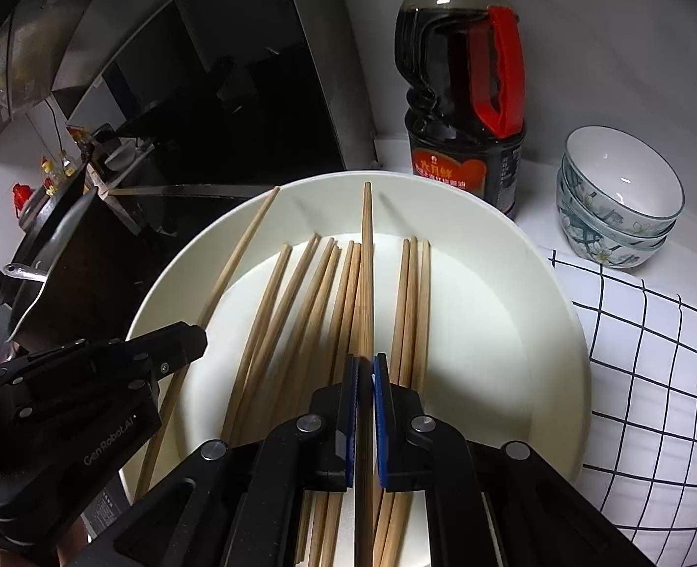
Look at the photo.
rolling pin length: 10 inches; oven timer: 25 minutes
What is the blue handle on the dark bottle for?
The handle is red, not blue.

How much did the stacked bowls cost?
I can't tell the price of the bowls from a photo.

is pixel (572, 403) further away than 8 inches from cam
No

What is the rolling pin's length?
10 inches

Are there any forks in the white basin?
No, the basin holds wooden sticks that look like chopsticks.

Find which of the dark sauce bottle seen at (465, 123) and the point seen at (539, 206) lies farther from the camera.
The point seen at (539, 206)

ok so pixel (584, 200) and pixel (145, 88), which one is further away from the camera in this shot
Pixel (145, 88)

